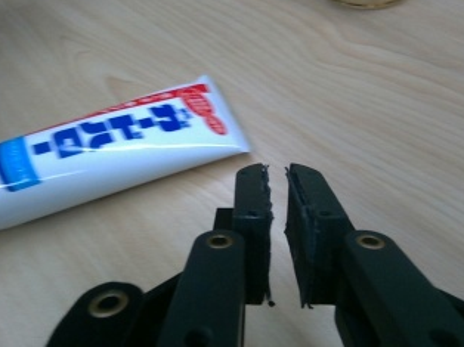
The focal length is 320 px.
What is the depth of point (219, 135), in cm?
16.0
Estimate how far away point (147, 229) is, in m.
0.157
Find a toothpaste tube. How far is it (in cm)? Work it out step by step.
Pixel: (167, 132)
Edges: (69, 122), (93, 198)
Span in the image = sqrt((93 - 69)^2 + (198 - 122)^2) = 80 px
Actual span ≈ 3.9 cm
Depth = focal length * actual span / span in the image = 320 * 3.9 / 80 = 15.6 cm
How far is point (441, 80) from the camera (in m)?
0.179
